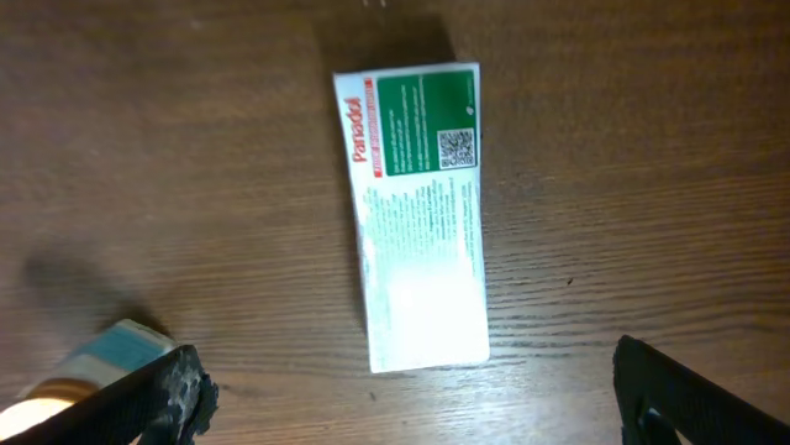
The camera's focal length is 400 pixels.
Looking at the picture, what's the actual width of the box at [420, 216]? (Unit: cm)
=> 4.7 centimetres.
I need the length of the box at [420, 216]. (Unit: cm)
=> 12.0 centimetres.
Checking: how far is the box at [420, 216] from my camera right now? (Unit: cm)
=> 15.2 centimetres.
How far from the camera would you say the jar at [87, 365] is? (Unit: cm)
=> 15.4 centimetres.
